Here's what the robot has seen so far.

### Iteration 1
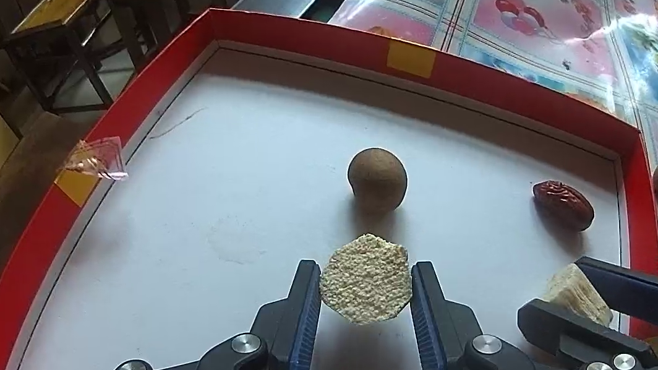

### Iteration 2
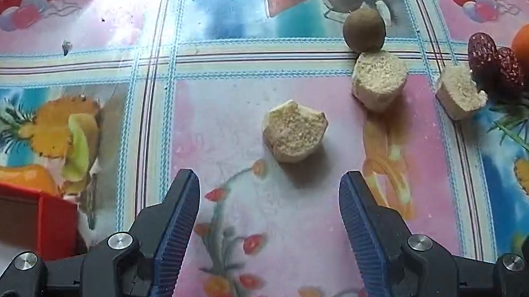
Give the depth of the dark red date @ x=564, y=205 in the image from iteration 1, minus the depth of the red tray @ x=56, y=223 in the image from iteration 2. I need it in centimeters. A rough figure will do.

5

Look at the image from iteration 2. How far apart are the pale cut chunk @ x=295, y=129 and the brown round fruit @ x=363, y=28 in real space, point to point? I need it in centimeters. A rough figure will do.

6

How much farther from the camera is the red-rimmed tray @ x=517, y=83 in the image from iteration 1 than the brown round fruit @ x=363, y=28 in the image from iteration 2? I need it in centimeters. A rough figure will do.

3

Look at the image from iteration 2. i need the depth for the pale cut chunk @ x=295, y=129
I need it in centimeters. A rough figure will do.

13

